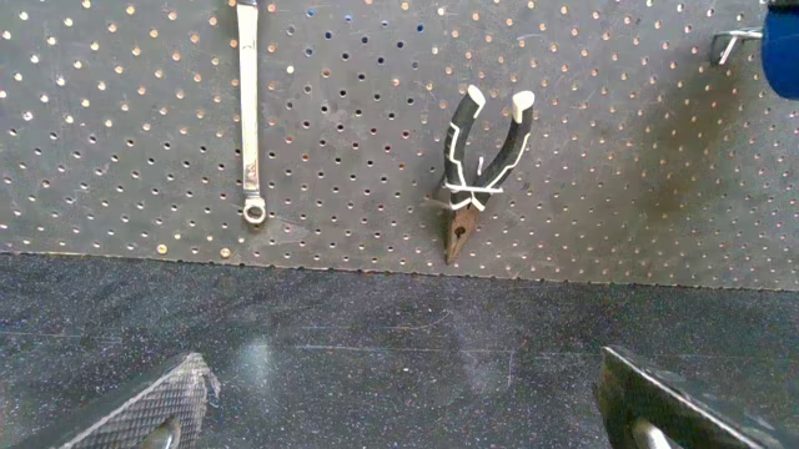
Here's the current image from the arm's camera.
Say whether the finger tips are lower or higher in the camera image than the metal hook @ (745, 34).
Lower.
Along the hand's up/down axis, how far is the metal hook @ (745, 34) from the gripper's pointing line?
Up by 6.8 cm.
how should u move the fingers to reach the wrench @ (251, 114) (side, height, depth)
Left by 11.8 cm, then up by 1.5 cm, then forward by 22.5 cm.
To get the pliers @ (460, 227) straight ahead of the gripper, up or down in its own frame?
Down.
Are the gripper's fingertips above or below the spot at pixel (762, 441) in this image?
Above.
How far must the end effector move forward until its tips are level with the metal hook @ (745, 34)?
~27.8 cm.
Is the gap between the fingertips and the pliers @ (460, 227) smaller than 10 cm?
No.
